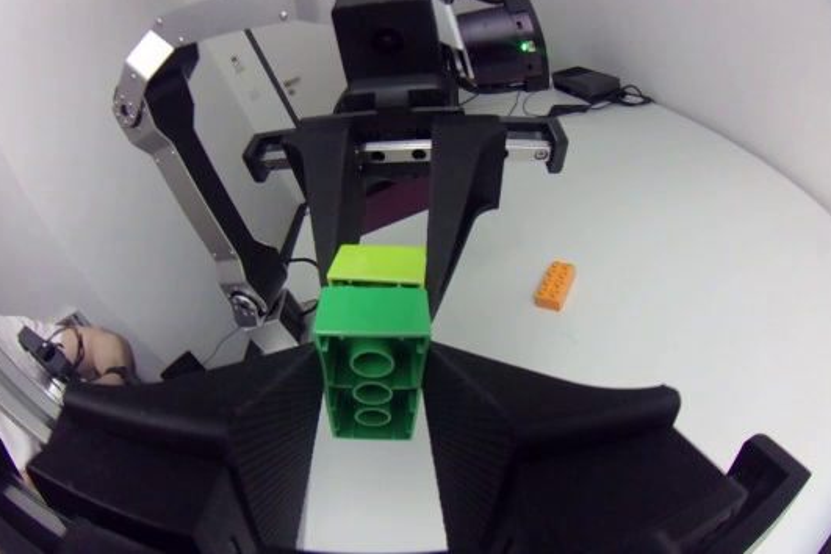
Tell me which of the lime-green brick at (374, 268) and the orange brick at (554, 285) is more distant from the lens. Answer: The orange brick is the more distant one.
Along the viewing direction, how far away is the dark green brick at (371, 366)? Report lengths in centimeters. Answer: It's roughly 11.0 centimeters from the lens.
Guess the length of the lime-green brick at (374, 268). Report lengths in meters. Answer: It measures roughly 0.031 meters.
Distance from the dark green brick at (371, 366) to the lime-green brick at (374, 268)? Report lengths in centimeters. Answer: It's about 3.3 centimeters.
